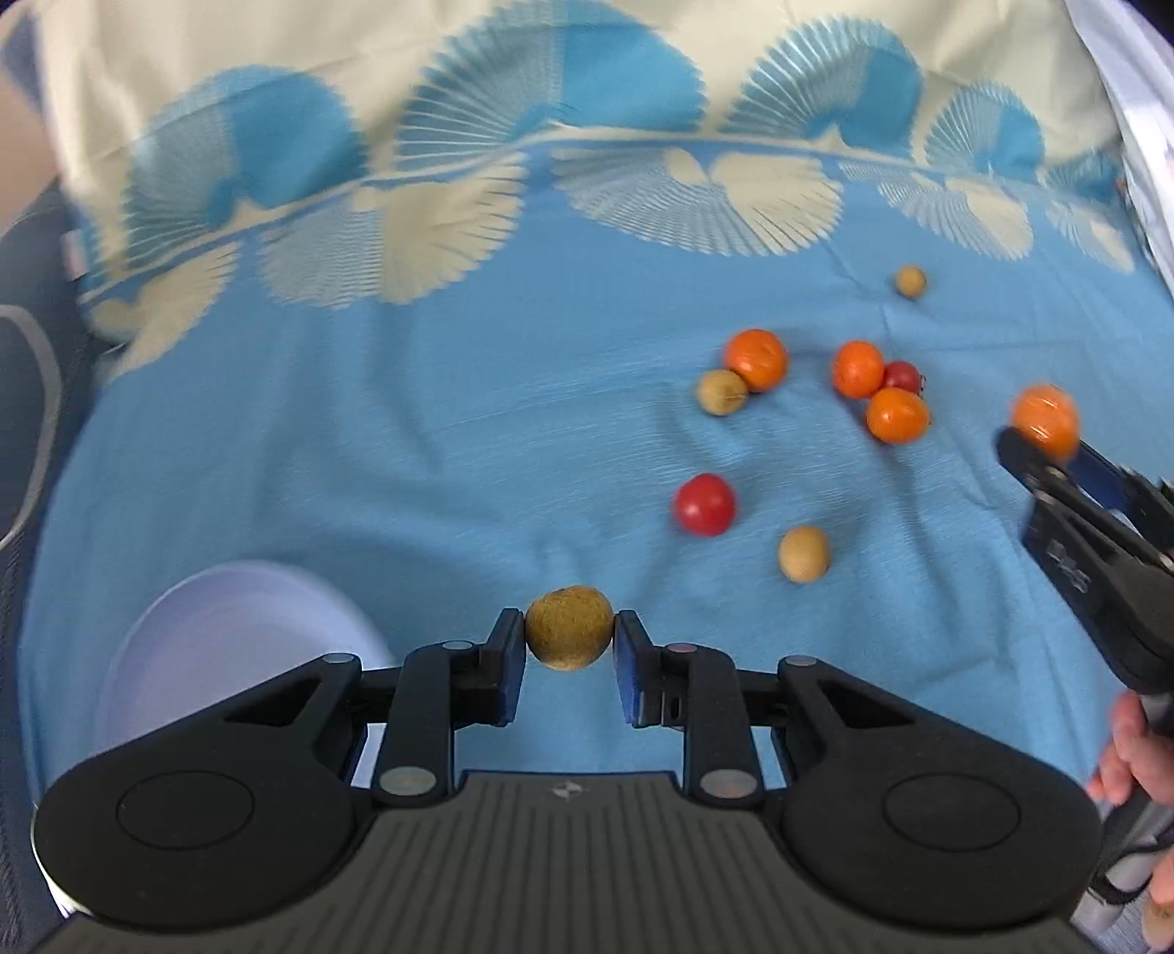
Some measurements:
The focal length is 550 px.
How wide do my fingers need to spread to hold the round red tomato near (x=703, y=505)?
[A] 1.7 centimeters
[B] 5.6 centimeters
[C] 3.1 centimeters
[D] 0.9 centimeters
[C] 3.1 centimeters
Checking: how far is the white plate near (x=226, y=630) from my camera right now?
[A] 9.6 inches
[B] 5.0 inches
[A] 9.6 inches
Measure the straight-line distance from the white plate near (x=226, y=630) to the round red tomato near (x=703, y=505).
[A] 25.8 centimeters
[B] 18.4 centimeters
[A] 25.8 centimeters
